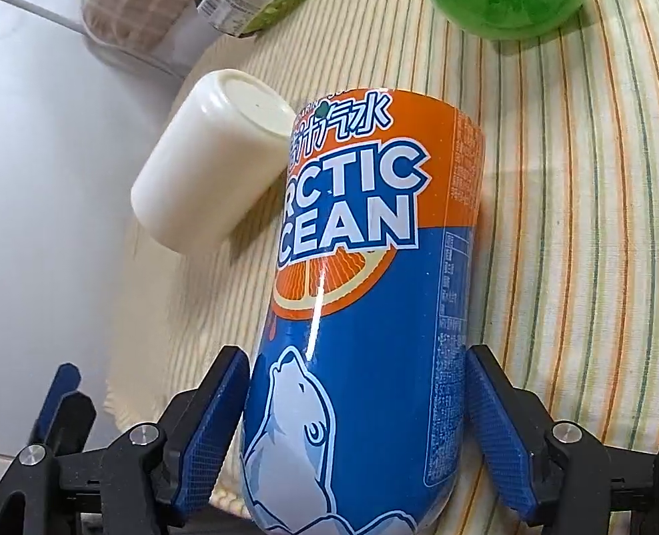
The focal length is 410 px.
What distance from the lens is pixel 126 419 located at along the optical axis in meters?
0.365

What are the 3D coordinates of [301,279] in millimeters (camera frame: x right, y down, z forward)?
(-7, 3, 100)

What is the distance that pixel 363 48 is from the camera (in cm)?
22.0

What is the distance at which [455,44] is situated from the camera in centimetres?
16.8

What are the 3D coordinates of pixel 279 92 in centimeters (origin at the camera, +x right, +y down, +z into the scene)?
(-3.8, -12.8, 28.0)

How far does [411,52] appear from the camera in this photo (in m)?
0.189

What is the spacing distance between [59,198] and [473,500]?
588 mm

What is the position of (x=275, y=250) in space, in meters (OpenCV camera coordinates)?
(-0.030, -0.009, 0.231)

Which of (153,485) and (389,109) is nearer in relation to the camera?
(153,485)

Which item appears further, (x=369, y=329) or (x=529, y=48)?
(x=529, y=48)

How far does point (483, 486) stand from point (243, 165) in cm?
18.7

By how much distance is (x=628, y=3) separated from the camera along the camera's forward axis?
0.342 ft

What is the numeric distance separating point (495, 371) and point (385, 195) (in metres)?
0.053

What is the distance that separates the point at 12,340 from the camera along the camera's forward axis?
1.400 feet

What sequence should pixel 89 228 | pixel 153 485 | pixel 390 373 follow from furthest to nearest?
pixel 89 228
pixel 390 373
pixel 153 485

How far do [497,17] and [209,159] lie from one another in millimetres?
157

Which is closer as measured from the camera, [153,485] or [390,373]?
[153,485]

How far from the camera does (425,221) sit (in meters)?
0.097

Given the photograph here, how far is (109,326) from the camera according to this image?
52.7cm

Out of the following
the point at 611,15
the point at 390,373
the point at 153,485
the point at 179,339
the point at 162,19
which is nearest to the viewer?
the point at 153,485

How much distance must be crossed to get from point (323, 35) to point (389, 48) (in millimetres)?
81

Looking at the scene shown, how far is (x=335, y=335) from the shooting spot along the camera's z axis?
0.092 m

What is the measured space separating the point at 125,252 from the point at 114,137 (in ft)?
0.640
